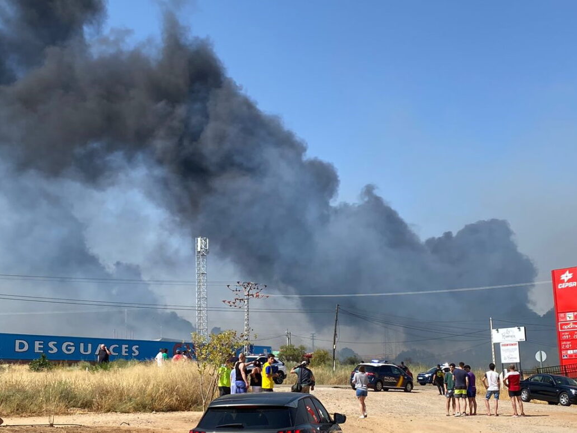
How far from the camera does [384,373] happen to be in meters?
36.9

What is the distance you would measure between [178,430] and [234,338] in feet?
17.5

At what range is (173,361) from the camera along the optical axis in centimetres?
2678

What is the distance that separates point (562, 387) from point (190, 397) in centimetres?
1681

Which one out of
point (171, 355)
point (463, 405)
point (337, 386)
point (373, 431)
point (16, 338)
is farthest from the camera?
point (171, 355)

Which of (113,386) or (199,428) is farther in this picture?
(113,386)

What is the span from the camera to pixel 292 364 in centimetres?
5345

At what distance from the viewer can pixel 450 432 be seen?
20027mm

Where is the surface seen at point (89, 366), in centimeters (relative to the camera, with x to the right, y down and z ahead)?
(-779, 587, 3039)

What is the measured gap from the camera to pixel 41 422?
18166 mm

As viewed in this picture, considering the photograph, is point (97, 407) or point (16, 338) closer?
point (97, 407)

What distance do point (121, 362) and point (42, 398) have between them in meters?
13.9

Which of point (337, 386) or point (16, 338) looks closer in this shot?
point (337, 386)

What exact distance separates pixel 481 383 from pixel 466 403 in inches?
650

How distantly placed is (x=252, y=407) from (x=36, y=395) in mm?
12676

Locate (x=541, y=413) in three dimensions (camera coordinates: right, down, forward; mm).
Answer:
(8656, 6750, 26997)

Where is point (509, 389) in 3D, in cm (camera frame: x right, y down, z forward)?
(682, 533, 2427)

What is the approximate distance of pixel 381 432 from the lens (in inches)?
769

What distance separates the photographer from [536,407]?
3028 cm

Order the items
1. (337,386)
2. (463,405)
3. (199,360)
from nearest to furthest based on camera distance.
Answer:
1. (199,360)
2. (463,405)
3. (337,386)

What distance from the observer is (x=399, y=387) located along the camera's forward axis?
3683 centimetres

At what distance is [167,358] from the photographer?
1244 inches

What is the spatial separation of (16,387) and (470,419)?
520 inches
